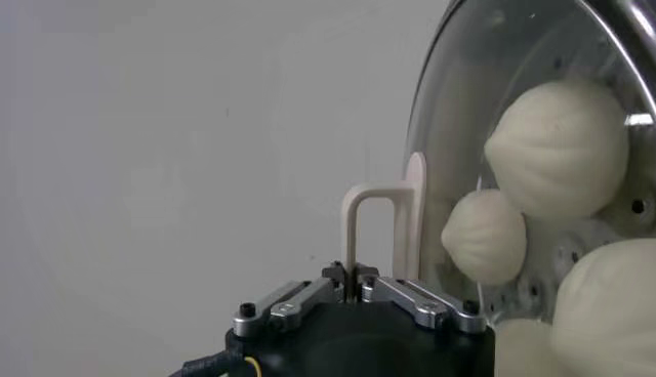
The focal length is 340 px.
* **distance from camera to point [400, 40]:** 51.2 centimeters
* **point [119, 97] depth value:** 50.6 centimeters
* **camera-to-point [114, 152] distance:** 51.3 centimeters
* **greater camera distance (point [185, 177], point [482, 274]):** point [185, 177]
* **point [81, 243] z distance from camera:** 52.2 centimeters
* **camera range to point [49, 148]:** 50.7 centimeters
